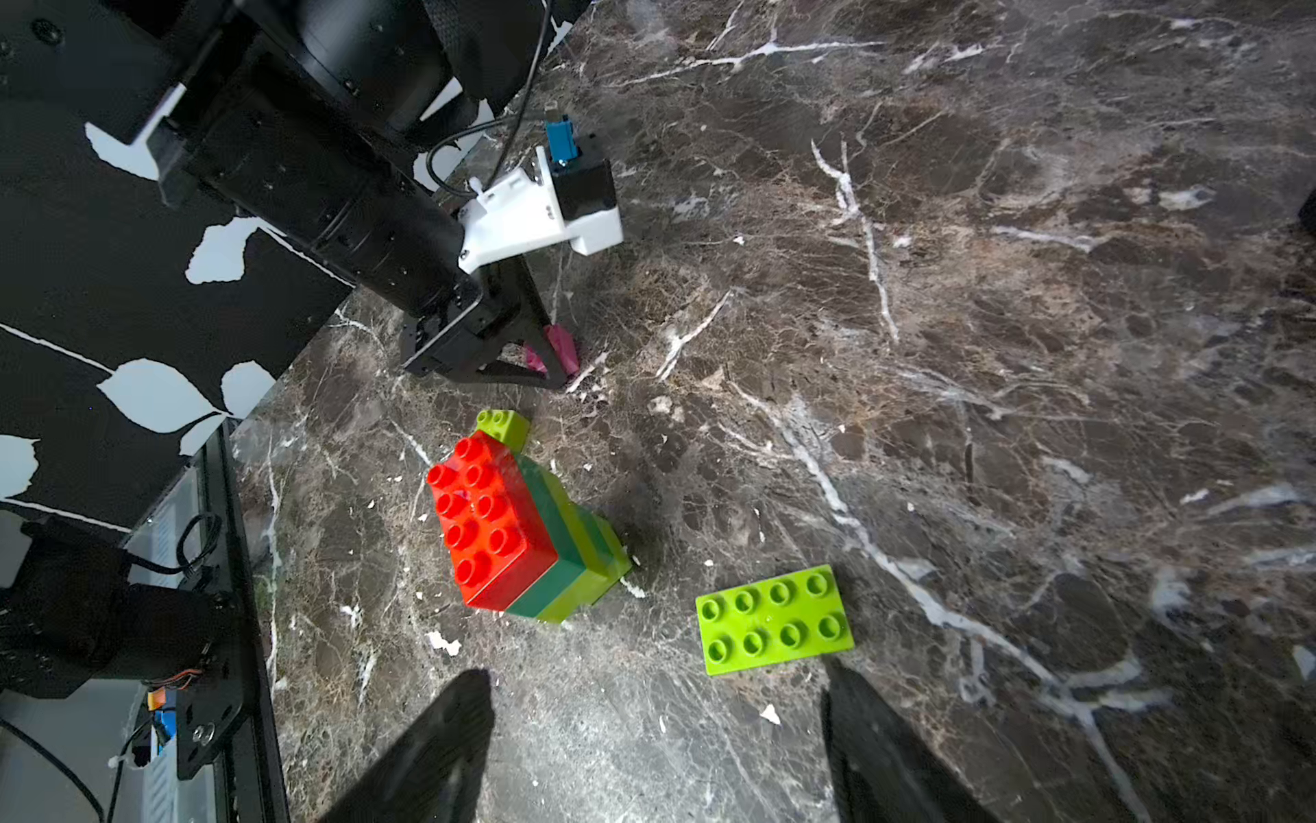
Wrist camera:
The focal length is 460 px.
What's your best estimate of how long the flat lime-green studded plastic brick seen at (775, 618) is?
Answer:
6.3 cm.
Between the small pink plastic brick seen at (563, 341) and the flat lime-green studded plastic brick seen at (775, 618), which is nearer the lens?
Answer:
The flat lime-green studded plastic brick.
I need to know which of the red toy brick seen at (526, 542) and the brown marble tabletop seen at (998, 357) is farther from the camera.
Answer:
The brown marble tabletop.
